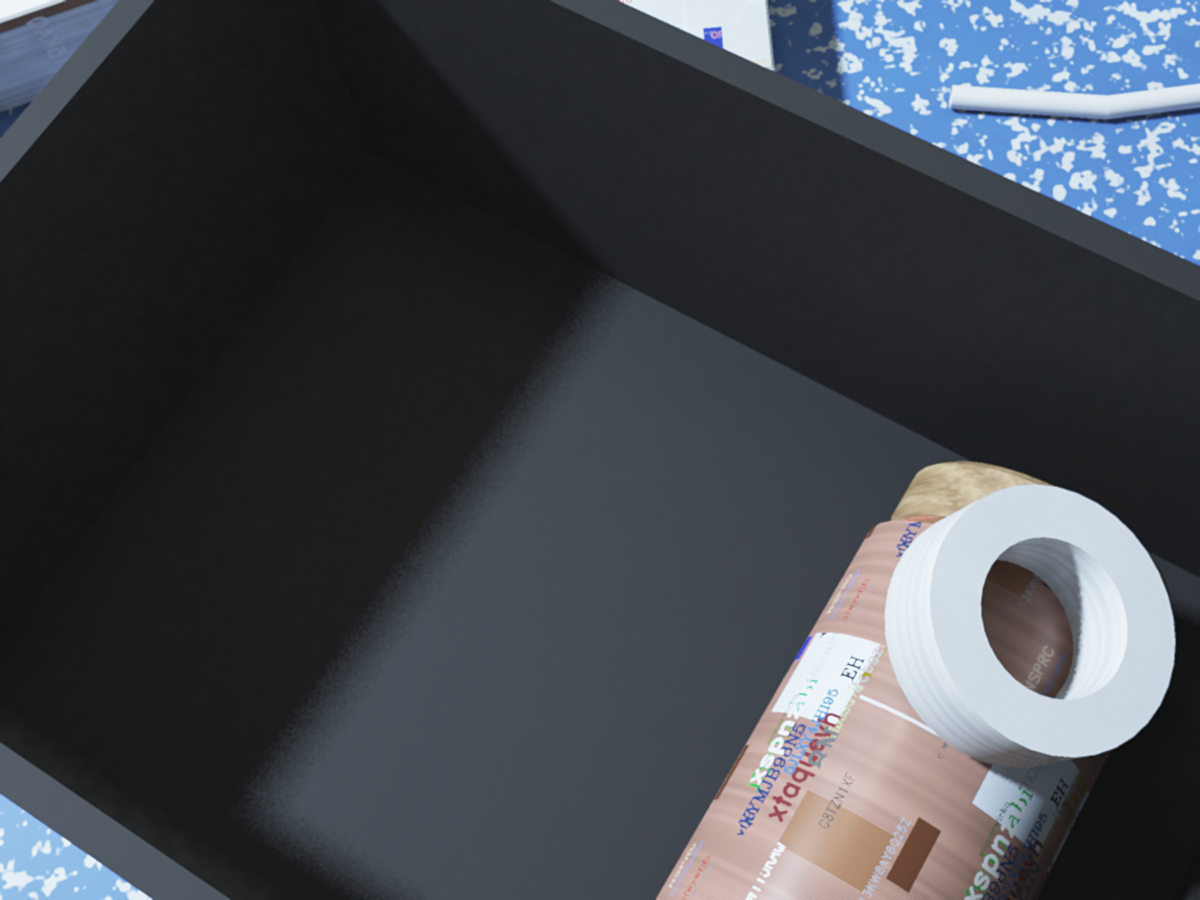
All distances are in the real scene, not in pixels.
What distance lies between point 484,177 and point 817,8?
0.403 ft

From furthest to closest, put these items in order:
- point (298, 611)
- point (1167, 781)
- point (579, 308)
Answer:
point (579, 308), point (298, 611), point (1167, 781)

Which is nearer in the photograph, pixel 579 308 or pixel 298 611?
pixel 298 611

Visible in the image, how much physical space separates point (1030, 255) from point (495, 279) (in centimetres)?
17.3

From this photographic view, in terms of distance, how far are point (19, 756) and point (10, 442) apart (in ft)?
0.380

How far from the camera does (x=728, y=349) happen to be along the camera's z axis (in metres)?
0.426

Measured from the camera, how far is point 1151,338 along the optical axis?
12.34 inches

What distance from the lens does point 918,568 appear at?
302mm

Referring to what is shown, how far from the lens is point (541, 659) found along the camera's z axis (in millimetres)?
397

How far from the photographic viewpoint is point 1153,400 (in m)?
0.333

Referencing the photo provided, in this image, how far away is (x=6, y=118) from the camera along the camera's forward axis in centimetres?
47.7

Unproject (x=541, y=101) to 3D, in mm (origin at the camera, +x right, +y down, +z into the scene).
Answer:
(-14, -84, 372)

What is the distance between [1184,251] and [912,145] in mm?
156

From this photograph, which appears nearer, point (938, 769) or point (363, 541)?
point (938, 769)

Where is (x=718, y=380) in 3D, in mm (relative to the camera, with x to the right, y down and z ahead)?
(32, -19, 423)

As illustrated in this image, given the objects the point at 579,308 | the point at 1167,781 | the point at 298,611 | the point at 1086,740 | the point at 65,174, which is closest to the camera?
the point at 1086,740

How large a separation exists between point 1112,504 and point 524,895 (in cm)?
17.4

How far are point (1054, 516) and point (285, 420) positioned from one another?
0.216 metres

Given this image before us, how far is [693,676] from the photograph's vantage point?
0.392 meters

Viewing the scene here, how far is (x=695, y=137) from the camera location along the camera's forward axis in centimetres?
34.6

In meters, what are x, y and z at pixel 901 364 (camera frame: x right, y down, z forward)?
(0.075, -0.021, 0.384)

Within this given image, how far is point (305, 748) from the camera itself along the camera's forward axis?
1.287ft

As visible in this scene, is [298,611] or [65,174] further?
[298,611]
